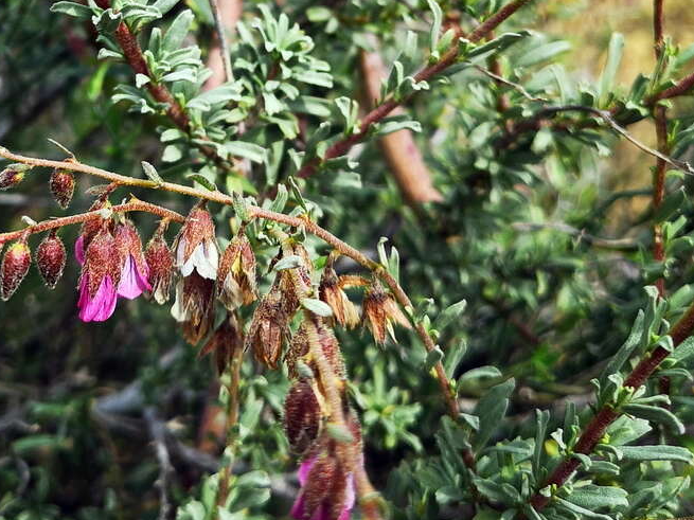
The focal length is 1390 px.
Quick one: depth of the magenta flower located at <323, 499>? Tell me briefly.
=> Roughly 8.4 in from the viewpoint.
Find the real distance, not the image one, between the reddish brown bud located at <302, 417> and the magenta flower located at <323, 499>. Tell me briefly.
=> Roughly 0.5 in.
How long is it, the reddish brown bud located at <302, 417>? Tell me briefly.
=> Best guess, 0.5 in.
